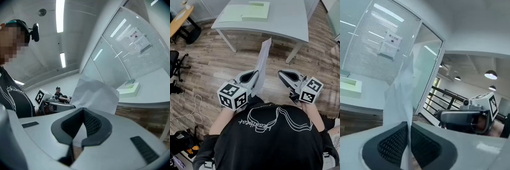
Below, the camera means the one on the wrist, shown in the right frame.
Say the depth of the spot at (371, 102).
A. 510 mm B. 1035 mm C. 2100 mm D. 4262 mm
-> A
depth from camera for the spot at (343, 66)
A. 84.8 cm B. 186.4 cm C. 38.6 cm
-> A
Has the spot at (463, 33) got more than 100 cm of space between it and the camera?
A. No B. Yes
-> B
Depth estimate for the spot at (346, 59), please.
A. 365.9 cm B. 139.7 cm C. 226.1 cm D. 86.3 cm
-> D
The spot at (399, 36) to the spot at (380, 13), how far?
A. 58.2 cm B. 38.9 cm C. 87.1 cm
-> A
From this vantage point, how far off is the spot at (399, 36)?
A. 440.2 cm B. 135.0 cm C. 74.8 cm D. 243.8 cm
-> B
